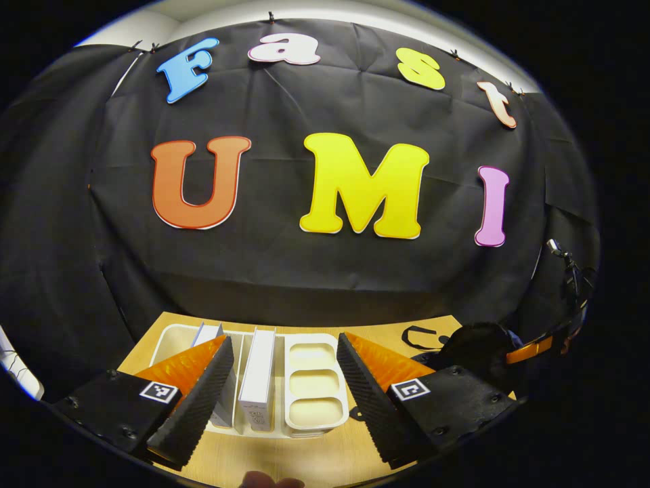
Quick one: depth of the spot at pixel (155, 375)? Around 6.2 cm
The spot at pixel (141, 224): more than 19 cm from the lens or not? Yes
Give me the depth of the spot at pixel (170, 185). Around 44.4 cm
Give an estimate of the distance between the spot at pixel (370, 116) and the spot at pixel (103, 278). Around 99.2 cm
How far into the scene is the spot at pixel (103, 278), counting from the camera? Around 41.8 cm
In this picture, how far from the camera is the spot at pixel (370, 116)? Around 47.4 cm
